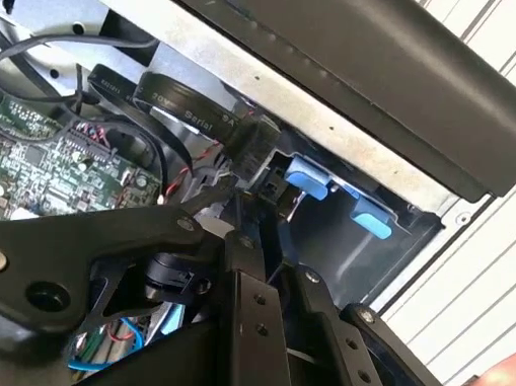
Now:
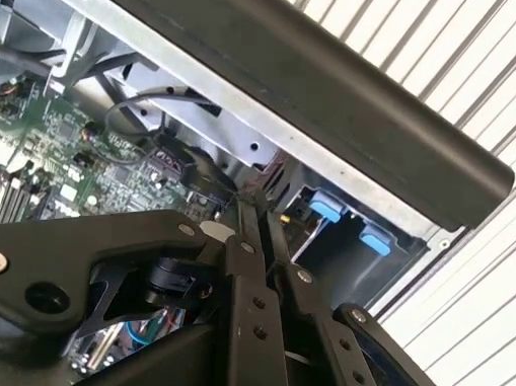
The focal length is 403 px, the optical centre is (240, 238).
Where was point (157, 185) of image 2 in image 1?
[81, 167]
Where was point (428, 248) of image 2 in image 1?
[442, 226]
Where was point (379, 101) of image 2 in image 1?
[384, 18]
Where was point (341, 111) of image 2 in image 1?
[329, 34]
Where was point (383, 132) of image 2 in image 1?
[390, 64]
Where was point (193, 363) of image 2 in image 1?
on the gripper
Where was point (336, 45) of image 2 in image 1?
out of view
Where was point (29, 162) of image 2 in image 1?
out of view
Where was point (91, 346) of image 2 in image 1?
hidden
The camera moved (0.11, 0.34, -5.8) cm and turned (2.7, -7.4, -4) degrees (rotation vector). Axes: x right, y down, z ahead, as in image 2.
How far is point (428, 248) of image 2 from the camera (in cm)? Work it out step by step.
In image 1: (442, 226)
Lens distortion: small
With the camera's turn undone = (442, 226) rotated by (-2.7, 7.4, 4) degrees = (512, 262)
Parallax in x = 512 - 428 = 84 px
Pixels from centre = 512 - 240 = 272 px
Depth = (focal length × move right - pixels from centre × move ahead) / parallax = (403 × 0.11 - 272 × (-5.8)) / 84 = (44.33 - (-1577.6)) / 84 = 1621.93 / 84 = 19.3 cm
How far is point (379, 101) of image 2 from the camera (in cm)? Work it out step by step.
In image 1: (384, 18)
Lens distortion: small
With the camera's turn undone = (384, 18) rotated by (-2.7, 7.4, 4) degrees = (457, 43)
Parallax in x = 457 - 379 = 78 px
Pixels from centre = 457 - 240 = 217 px
Depth = (focal length × move right - pixels from centre × move ahead) / parallax = (403 × 0.11 - 217 × (-5.8)) / 78 = (44.33 - (-1258.6)) / 78 = 1302.93 / 78 = 16.7 cm
